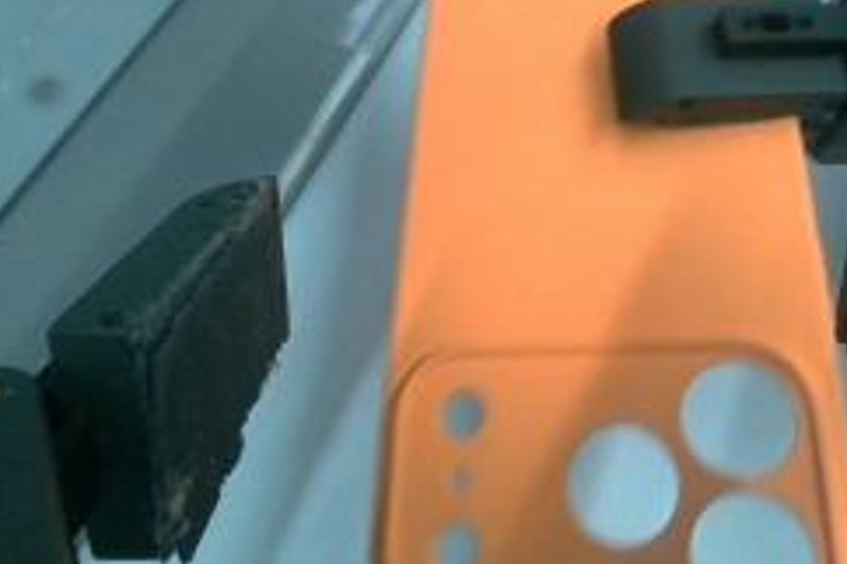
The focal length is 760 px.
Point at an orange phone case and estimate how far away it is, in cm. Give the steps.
Position in the image: (614, 260)
Endpoints: (403, 242), (813, 237)
Size in the image = √((813 − 403)² + (242 − 237)²) = 410 px
True size ≈ 7.1 cm
Distance from the camera = focal length × true size ÷ size in the image = 760 × 7.1 ÷ 410 = 13.2 cm
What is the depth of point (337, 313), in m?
0.200
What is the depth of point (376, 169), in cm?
22.1
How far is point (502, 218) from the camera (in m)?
0.136
